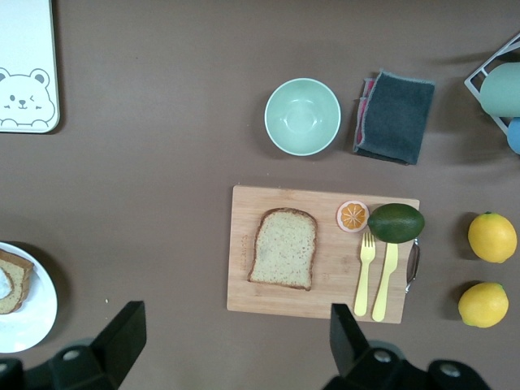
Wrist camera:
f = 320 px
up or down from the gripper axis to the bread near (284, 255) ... Down
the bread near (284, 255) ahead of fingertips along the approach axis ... 40 cm
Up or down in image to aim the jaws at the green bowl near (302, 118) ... Up
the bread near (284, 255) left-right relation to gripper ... Right
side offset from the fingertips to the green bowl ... 8 cm to the right
